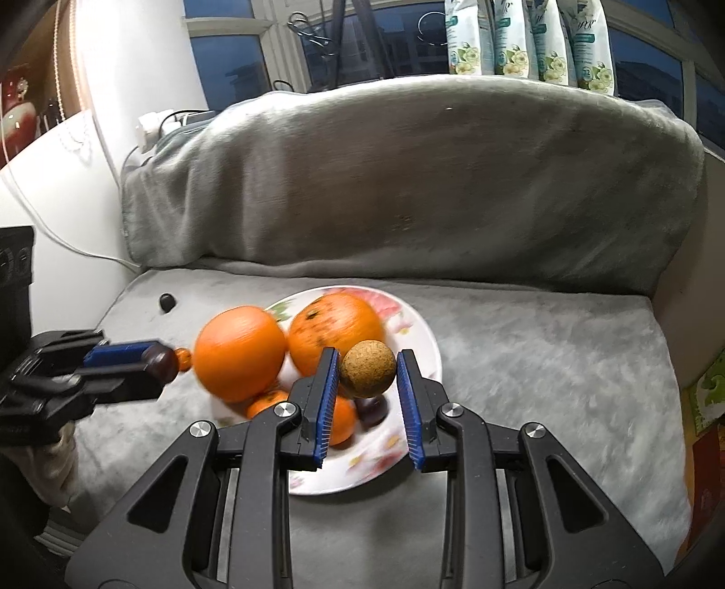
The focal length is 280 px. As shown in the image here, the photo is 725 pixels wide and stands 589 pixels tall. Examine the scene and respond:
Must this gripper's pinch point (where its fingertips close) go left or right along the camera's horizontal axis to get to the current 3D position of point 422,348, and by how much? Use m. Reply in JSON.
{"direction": "right", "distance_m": 0.040}

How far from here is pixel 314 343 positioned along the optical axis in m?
0.18

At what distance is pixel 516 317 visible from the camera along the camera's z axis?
0.22m

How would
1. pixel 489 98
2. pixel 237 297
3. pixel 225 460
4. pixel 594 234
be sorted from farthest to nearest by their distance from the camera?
pixel 237 297 → pixel 594 234 → pixel 489 98 → pixel 225 460

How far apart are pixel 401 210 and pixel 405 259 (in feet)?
0.18

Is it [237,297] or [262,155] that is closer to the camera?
[262,155]

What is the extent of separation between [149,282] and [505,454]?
22.58 inches

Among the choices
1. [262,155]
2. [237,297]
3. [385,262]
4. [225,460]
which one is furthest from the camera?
[237,297]

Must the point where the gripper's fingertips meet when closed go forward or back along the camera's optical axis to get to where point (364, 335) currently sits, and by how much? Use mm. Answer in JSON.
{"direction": "forward", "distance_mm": 54}

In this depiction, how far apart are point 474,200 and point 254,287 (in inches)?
10.57

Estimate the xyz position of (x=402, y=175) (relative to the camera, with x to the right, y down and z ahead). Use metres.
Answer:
(0.032, -0.094, 0.222)

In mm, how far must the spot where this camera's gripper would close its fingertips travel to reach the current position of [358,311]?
65

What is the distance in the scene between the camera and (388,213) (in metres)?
0.26

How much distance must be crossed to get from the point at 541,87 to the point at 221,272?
43.9 centimetres

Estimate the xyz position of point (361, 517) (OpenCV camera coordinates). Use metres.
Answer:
(-0.002, 0.143, 0.129)

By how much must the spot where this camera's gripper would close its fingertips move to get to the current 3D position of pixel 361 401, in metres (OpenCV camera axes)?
(-0.003, 0.040, 0.044)

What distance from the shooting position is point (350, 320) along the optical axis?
0.18m

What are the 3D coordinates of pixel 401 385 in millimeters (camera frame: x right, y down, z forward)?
(15, 39, 105)

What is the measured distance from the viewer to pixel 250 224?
316mm

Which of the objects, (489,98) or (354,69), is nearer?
(489,98)

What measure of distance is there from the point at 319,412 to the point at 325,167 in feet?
0.69

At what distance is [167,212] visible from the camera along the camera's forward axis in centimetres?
34.2

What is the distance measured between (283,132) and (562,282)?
30.2cm

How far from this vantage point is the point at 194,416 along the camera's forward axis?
0.20 metres

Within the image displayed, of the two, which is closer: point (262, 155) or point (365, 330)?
point (365, 330)

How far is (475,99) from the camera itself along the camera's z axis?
6.31 inches

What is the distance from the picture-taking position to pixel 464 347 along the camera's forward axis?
214 mm
